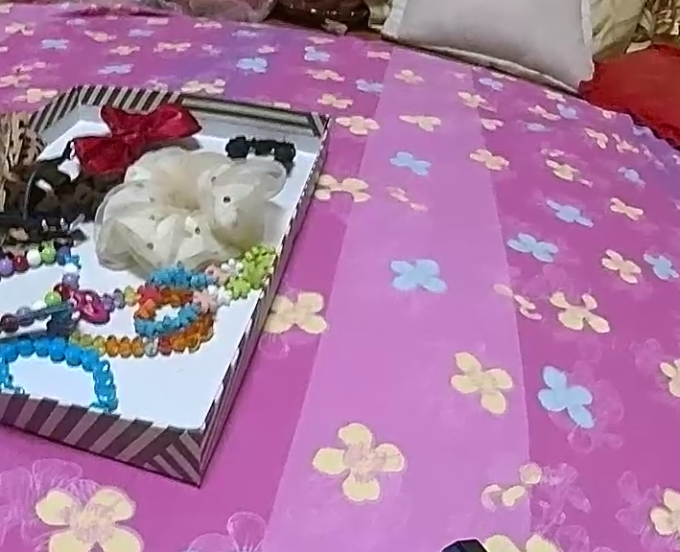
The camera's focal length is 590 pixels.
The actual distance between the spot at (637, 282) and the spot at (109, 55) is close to 62.3 cm.
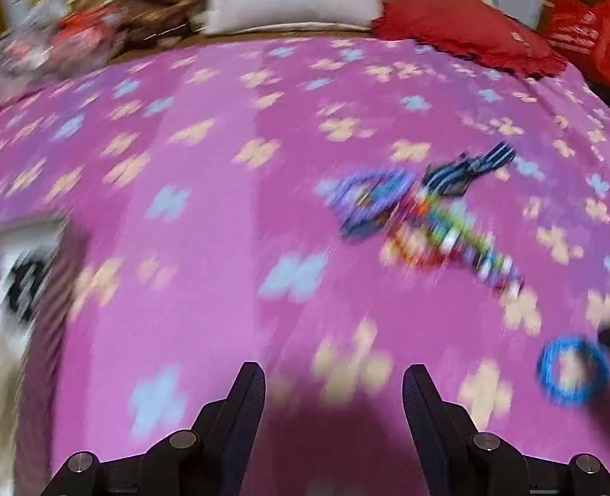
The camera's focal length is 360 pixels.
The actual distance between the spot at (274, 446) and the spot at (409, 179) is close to 23.7 cm.
